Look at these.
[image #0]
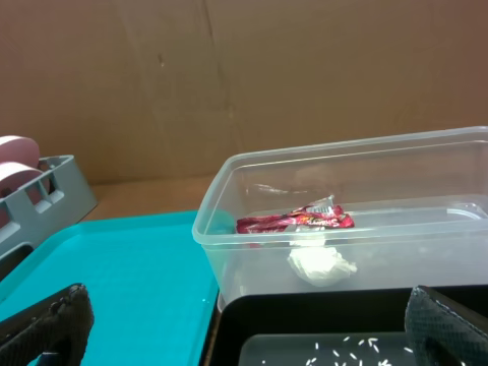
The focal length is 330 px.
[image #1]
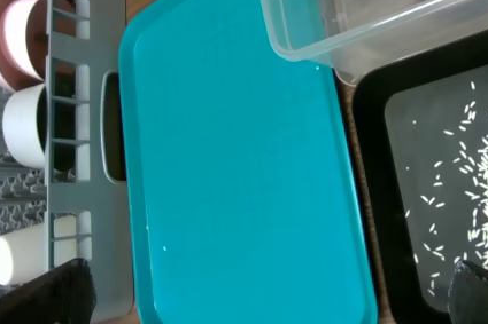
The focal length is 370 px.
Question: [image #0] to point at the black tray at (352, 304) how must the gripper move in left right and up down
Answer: right by 87 mm, then down by 138 mm

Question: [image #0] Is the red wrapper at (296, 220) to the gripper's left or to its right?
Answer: right

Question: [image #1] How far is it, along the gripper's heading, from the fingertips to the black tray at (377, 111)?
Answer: 206 mm

